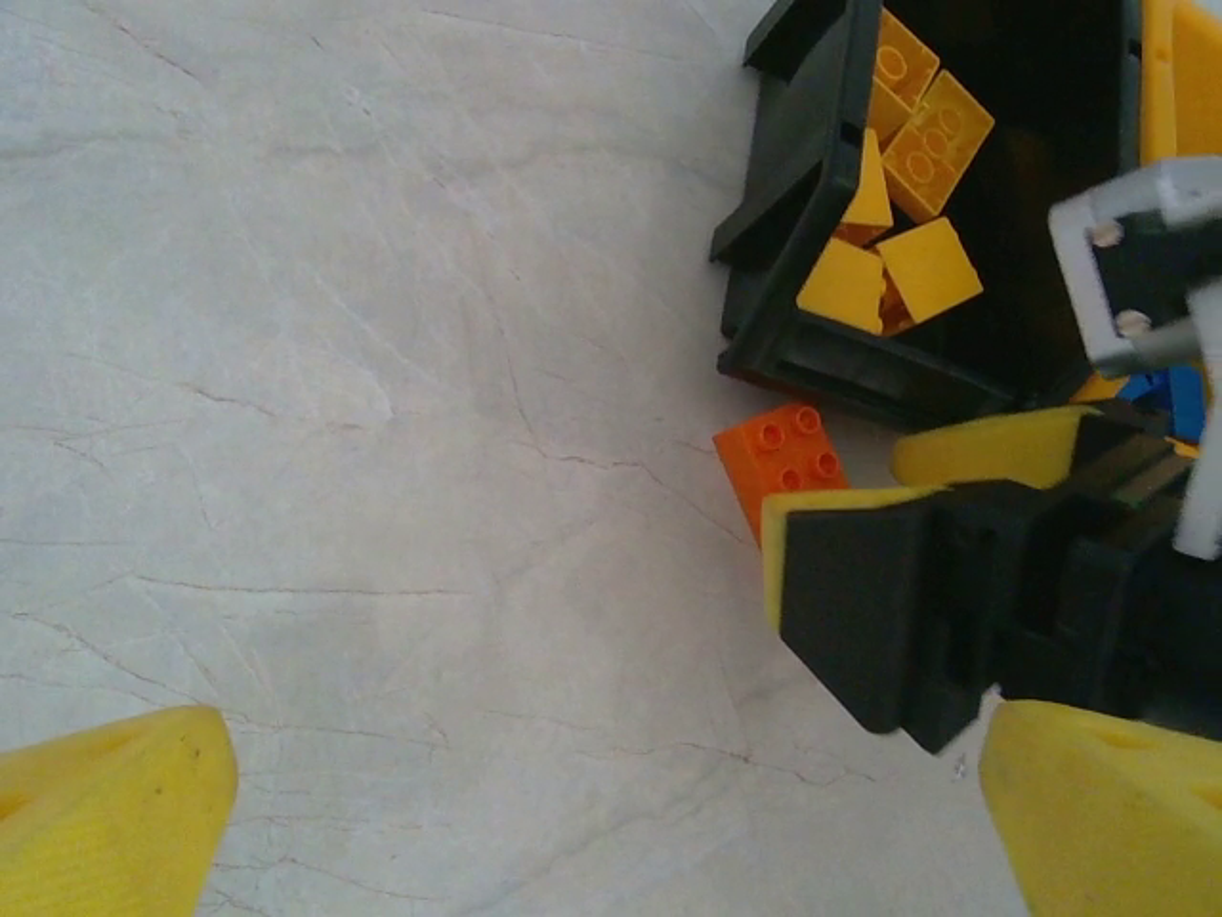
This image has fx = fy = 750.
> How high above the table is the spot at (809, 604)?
It's 6.9cm up.
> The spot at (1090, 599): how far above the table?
It's 12.7cm up.
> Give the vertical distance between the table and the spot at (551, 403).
It's 0.0cm up.
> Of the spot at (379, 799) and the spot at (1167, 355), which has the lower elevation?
The spot at (379, 799) is lower.
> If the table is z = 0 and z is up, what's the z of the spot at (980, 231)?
It's 2.4cm up.
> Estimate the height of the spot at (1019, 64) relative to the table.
Its height is 3.7cm.
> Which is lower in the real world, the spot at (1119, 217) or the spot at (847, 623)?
It's the spot at (847, 623).
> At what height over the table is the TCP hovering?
I'd estimate 13.7cm.
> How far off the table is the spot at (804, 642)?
It's 6.3cm up.
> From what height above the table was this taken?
It's 22.9cm up.
